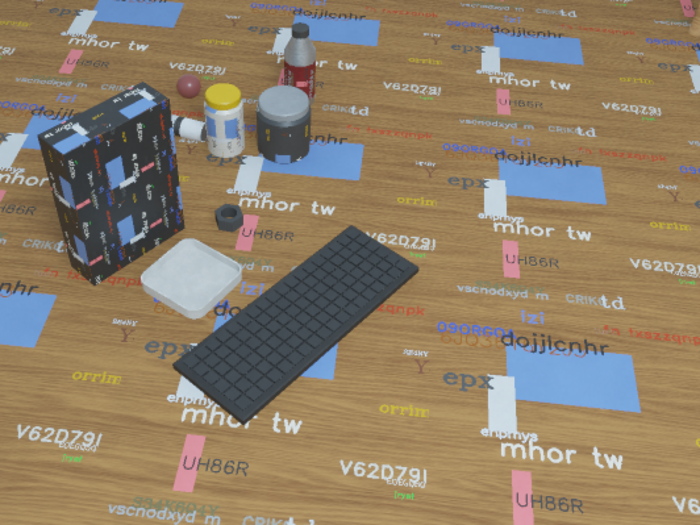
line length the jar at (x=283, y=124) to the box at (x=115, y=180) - 0.3 metres.
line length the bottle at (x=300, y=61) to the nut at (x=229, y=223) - 0.3 metres.
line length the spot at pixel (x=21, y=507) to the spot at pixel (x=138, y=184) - 0.4 metres.
